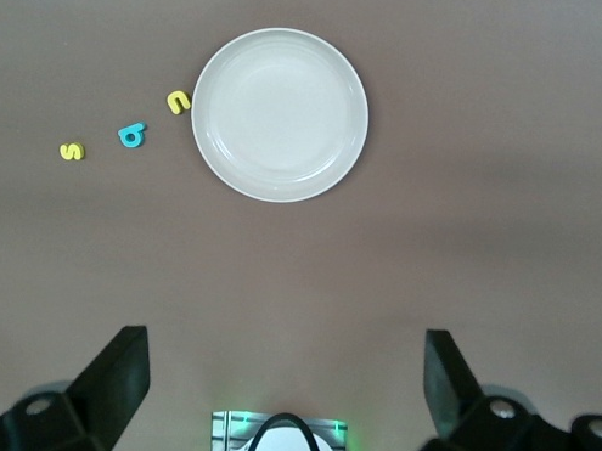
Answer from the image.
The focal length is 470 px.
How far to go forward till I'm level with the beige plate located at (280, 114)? approx. 0.399 metres
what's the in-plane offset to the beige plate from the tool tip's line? 0.034 metres to the left, 0.077 metres up
